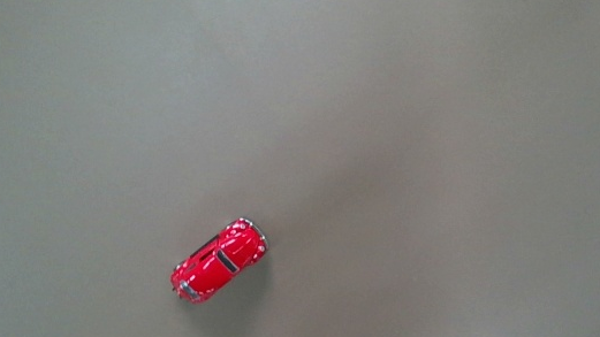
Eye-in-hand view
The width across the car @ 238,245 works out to 4.2 cm.
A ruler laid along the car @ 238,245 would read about 9.8 cm.
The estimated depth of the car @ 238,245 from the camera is 41.6 cm.
